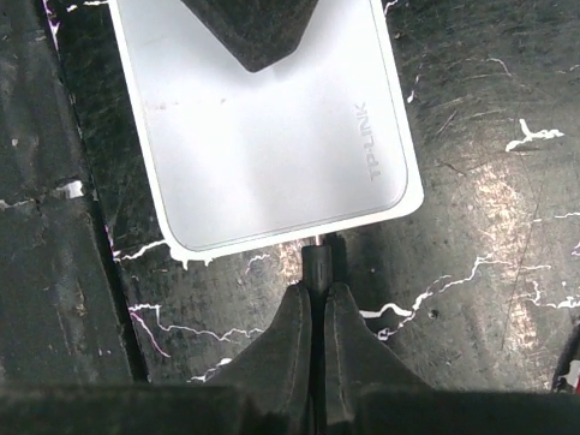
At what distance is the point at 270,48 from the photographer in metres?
0.109

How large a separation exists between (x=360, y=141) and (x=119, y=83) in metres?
0.084

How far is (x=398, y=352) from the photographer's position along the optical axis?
0.499ft

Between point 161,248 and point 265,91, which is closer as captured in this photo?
point 265,91

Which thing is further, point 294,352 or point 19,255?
point 19,255

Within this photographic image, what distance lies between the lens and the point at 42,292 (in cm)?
17.6

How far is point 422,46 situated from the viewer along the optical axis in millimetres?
148

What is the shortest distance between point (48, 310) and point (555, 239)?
0.160 m

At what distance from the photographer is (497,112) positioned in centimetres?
14.5

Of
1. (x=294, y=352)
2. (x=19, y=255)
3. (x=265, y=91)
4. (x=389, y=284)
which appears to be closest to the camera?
(x=294, y=352)

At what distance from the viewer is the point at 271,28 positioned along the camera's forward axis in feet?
0.346

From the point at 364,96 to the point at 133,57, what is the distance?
2.33 inches

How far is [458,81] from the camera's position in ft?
0.481

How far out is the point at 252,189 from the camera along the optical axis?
13.1 cm

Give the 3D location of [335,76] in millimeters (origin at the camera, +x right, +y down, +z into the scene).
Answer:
(11, -34, 127)

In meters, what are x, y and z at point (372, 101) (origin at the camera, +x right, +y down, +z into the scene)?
(0.020, -0.028, 0.126)

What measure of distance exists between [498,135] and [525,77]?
0.058ft

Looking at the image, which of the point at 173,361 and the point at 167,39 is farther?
the point at 173,361

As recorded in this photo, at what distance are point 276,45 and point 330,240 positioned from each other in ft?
0.212

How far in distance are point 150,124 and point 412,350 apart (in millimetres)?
97

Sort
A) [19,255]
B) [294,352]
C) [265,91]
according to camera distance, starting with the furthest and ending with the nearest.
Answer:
[19,255]
[265,91]
[294,352]

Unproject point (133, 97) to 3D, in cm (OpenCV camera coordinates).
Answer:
(-4.0, -3.0, 13.6)

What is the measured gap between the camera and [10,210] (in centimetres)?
17.6
